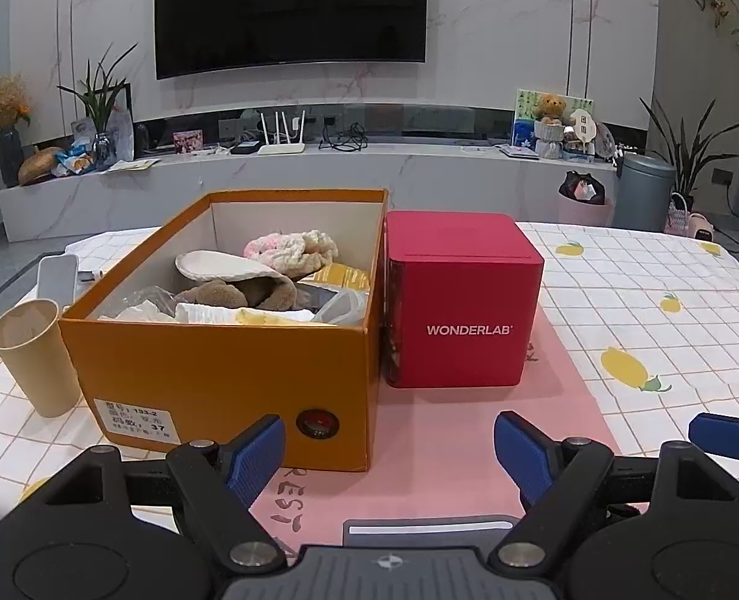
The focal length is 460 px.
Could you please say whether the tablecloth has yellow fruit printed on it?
Yes, it does.
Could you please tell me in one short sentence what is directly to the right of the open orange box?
A red box with white lettering is directly to the right of the open orange box.
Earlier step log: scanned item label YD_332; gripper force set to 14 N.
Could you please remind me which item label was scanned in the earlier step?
The label was YD_332.
In this picture, how far from the camera is the closed red box at (464, 302)?
Its depth is about 33.1 cm.
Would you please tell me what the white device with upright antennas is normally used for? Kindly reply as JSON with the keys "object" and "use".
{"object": "wireless router", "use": "providing a Wi-Fi network connection"}
